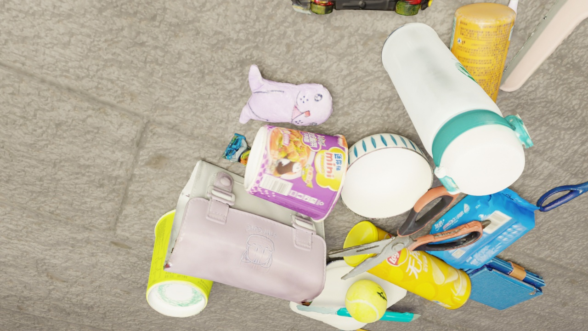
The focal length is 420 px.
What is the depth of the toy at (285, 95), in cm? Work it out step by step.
Edge pixels: (242, 109), (332, 109)
Actual span across the view: about 10.5 cm
Span in pixels = 332 - 242 = 90 px
Distance from the camera = focal length * actual span / span in pixels = 420 * 10.5 / 90 = 49.0 cm
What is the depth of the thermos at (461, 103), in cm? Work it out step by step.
Edge pixels: (417, 22), (499, 191)
Actual span across the view: about 17.4 cm
Span in pixels = sqrt((499 - 417)^2 + (191 - 22)^2) = 188 px
Distance from the camera = focal length * actual span / span in pixels = 420 * 17.4 / 188 = 38.9 cm
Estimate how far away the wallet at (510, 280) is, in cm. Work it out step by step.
Edge pixels: (467, 270), (536, 296)
Actual span across the view: about 12.7 cm
Span in pixels = sqrt((536 - 467)^2 + (296 - 270)^2) = 74 px
Distance from the camera = focal length * actual span / span in pixels = 420 * 12.7 / 74 = 72.1 cm
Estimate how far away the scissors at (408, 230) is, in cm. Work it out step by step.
Edge pixels: (328, 255), (490, 221)
Actual span across the view: about 22.0 cm
Span in pixels = sqrt((490 - 328)^2 + (255 - 221)^2) = 166 px
Distance from the camera = focal length * actual span / span in pixels = 420 * 22.0 / 166 = 55.7 cm
